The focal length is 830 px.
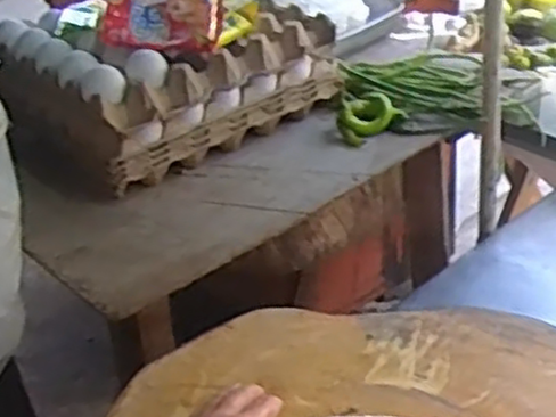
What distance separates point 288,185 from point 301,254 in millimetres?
113

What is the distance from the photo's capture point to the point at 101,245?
0.768 m

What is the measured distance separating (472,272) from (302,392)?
31.5 centimetres

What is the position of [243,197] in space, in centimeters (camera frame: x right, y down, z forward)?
(-3.3, -1.1, 81.8)

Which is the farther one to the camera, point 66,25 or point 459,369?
point 66,25

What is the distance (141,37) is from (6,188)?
217mm

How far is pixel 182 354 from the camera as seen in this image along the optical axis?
0.694 meters

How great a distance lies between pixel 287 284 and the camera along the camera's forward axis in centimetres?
152.4

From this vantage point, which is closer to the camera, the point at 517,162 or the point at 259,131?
the point at 259,131

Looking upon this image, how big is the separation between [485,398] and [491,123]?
0.352 metres

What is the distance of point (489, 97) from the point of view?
0.874 meters

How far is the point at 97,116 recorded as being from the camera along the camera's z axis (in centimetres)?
78.7

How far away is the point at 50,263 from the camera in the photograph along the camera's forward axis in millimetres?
755

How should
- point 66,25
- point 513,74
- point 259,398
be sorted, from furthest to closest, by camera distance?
point 513,74
point 66,25
point 259,398

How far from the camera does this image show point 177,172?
0.872m

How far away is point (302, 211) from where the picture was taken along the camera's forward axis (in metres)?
0.796

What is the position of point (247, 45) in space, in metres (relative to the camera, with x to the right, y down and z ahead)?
(-0.030, -0.173, 0.877)

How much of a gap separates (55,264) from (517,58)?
68.2cm

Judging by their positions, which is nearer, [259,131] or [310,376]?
[310,376]

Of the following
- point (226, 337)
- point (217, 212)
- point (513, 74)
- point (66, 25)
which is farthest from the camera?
point (513, 74)

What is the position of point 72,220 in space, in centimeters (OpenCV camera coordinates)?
(-19.1, 1.1, 79.9)

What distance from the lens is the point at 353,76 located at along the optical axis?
95.6 cm

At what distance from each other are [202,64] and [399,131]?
22.2 cm
